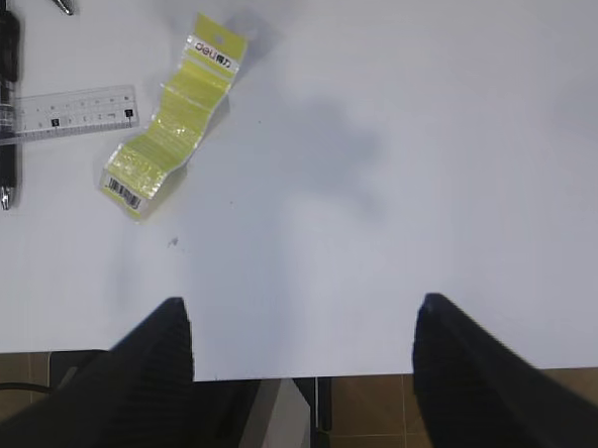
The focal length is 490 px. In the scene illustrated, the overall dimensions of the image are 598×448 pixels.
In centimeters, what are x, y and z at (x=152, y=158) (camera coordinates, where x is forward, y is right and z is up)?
(33.4, -9.9, 4.4)

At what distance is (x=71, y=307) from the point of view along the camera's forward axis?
0.357 m

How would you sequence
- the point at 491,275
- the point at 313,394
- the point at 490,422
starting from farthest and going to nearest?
the point at 313,394
the point at 491,275
the point at 490,422

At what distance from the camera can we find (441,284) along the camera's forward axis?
34.0 centimetres

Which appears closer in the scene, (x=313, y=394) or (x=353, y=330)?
(x=353, y=330)

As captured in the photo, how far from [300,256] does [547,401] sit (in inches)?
10.75

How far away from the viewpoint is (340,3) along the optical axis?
336 millimetres

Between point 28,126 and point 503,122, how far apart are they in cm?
32.7

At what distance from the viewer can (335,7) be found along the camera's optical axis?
337 millimetres

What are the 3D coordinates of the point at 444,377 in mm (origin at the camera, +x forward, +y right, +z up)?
(99, 29, -30)

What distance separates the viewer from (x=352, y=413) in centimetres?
114.2

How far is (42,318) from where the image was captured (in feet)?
1.175

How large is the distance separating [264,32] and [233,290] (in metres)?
0.180

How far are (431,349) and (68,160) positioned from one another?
1.050 feet

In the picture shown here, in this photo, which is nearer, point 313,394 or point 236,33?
point 236,33

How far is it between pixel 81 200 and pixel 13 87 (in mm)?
92

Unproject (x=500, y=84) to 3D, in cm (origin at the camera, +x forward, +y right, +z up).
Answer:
(33.1, 13.6, 9.4)

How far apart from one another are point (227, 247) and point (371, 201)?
0.105 meters

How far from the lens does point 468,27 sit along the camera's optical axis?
33.1cm

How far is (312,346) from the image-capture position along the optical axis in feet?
1.140

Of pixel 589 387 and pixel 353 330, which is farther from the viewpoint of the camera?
pixel 589 387

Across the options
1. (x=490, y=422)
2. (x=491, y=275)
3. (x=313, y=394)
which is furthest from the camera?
(x=313, y=394)

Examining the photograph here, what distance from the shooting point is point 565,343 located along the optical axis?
337 mm
